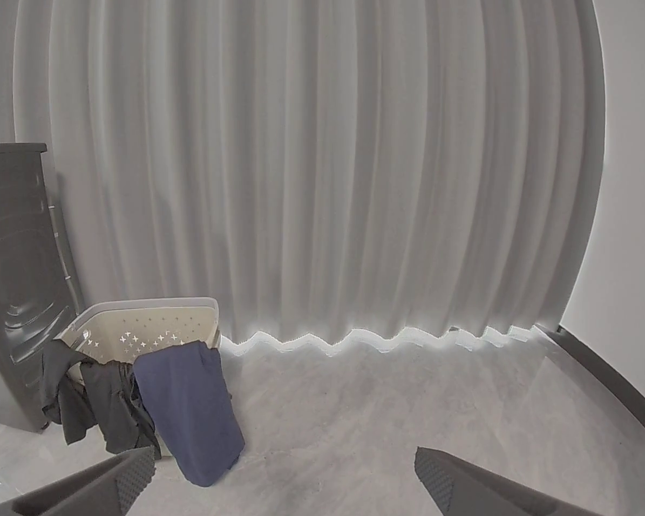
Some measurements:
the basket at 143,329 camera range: 67.0 cm
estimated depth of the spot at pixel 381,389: 89.4 cm
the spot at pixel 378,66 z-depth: 87.6 cm
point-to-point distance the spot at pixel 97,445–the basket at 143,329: 37.3 cm
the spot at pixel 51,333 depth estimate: 61.7 cm
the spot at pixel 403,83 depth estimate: 90.3 cm
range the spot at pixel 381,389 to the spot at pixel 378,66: 108.2 cm
